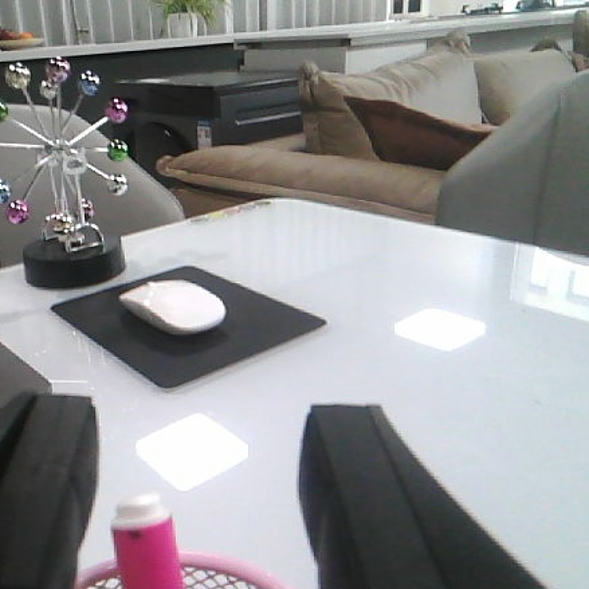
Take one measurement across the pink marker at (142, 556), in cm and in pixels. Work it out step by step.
Actual size: about 1.5 cm
Edges: (117, 561), (176, 550)
Size in pixels = sqrt((176 - 117)^2 + (561 - 550)^2) = 60 px
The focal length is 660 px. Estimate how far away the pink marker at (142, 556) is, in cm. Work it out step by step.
Distance from the camera = focal length * actual size / size in pixels = 660 * 1.5 / 60 = 16.5 cm
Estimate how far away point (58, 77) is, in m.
0.624
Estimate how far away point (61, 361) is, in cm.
51.4
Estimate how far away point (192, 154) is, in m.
1.702
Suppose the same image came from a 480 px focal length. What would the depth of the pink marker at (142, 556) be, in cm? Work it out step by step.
Distance from the camera = focal length * actual size / size in pixels = 480 * 1.5 / 60 = 12.0 cm
